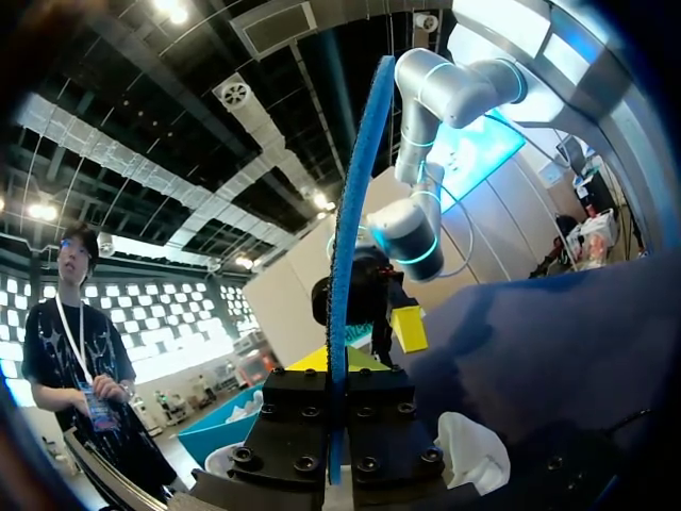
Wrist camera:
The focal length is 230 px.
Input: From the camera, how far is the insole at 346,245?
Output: about 7.3 centimetres
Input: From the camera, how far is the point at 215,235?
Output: about 656.9 centimetres
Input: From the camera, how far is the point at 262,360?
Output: about 375.9 centimetres
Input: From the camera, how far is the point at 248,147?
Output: about 475.5 centimetres
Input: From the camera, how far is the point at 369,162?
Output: about 6.5 centimetres
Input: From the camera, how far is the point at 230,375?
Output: about 570.2 centimetres
